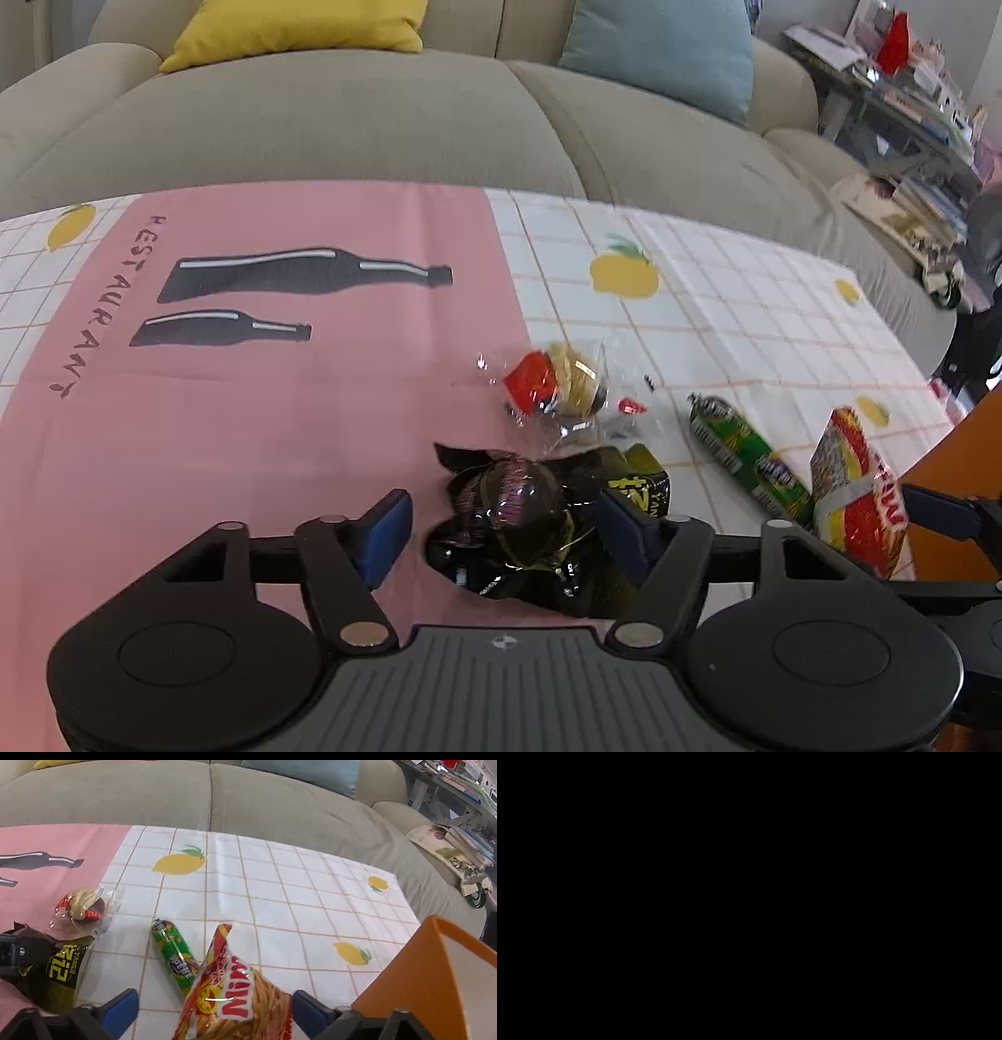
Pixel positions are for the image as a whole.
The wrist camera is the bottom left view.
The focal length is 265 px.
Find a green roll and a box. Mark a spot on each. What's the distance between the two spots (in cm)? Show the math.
Green roll: at (174, 957), depth ≈ 19.8 cm
Box: at (425, 992), depth ≈ 11.5 cm
Gap across the image ≈ 15.3 cm
Depth gap = 19.8 - 11.5 = 8.3 cm
Straight-line distance = √(gap across the image² + depth gap²) = √(15.3² + 8.3²) = 17.4 cm
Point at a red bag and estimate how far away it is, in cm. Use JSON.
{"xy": [237, 1013], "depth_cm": 13.6}
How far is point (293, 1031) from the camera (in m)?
0.189
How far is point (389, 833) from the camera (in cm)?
57.9
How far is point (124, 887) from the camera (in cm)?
27.4
